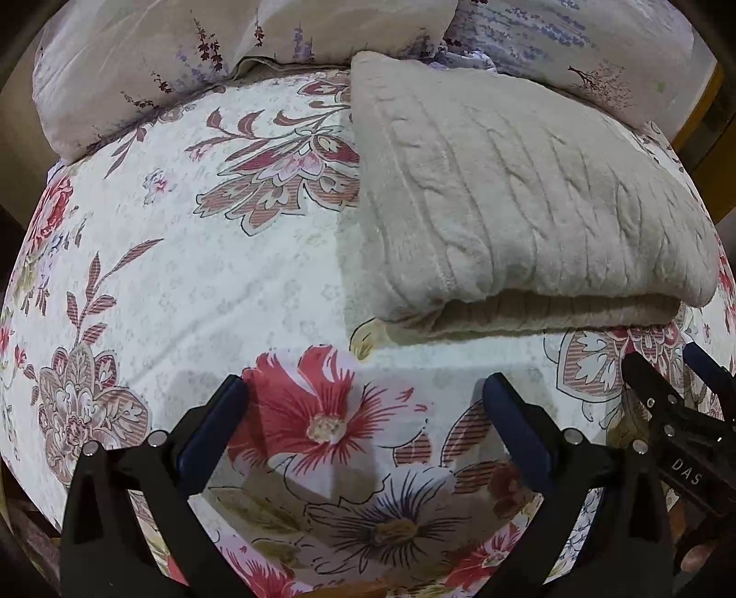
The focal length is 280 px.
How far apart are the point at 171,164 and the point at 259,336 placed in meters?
0.152

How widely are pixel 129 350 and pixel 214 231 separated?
76 millimetres

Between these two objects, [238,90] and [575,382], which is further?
[238,90]

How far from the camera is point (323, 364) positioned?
105 millimetres

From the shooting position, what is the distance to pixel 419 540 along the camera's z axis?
80 millimetres

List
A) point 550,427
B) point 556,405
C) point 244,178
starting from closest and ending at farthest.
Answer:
point 550,427 → point 556,405 → point 244,178

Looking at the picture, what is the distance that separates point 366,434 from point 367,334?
0.039 m

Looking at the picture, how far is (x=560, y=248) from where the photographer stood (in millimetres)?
82

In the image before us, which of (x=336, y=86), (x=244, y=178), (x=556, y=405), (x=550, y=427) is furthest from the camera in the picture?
(x=336, y=86)

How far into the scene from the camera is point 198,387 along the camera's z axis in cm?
9.9

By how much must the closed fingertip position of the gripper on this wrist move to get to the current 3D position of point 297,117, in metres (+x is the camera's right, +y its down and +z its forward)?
(-0.047, -0.163, 0.030)

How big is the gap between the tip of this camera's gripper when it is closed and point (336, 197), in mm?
88

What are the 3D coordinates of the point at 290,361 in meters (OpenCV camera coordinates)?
(-0.029, 0.023, 0.105)

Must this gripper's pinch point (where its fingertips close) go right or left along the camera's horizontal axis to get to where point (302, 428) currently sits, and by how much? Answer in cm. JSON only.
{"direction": "left", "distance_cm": 2.3}

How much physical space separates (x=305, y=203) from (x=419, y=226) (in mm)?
71

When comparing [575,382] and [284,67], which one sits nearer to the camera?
[575,382]

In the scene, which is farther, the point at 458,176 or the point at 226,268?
the point at 226,268

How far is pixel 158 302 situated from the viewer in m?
0.112

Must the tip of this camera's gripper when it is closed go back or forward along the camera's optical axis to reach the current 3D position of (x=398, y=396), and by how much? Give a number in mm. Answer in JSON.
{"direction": "back", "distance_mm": 29}

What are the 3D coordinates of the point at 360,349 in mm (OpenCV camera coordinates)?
(-2, 18, 107)

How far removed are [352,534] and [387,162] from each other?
13.9 centimetres

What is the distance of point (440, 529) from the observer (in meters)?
0.081

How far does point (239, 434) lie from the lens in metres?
0.094

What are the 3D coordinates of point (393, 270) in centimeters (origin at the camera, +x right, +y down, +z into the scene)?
(0.8, -1.0, 8.5)

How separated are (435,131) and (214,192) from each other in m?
0.122

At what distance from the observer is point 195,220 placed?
5.06 inches

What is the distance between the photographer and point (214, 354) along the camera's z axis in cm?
10.5
